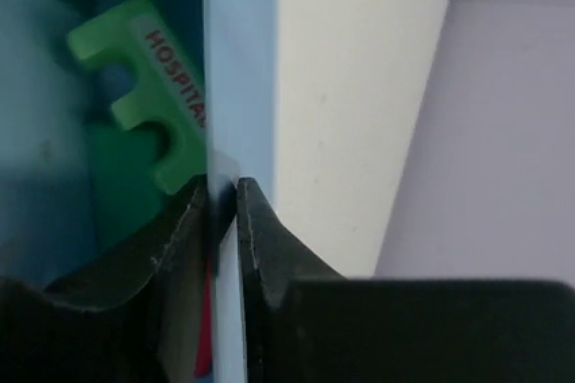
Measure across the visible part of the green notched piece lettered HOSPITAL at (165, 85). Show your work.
Actual size ≈ 3.0 cm
Edge pixels: (114, 118), (196, 66)
Size in the image = sqrt((196 - 114)^2 + (118 - 66)^2) = 97 px
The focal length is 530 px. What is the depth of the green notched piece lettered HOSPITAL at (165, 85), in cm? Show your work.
Distance from the camera = focal length * actual size / size in the image = 530 * 3.0 / 97 = 16.4 cm
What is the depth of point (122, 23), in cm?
15.9
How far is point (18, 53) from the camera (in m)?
0.158
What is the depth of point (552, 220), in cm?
58.8
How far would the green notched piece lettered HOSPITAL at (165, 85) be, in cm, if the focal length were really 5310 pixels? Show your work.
Distance from the camera = focal length * actual size / size in the image = 5310 * 3.0 / 97 = 164.2 cm
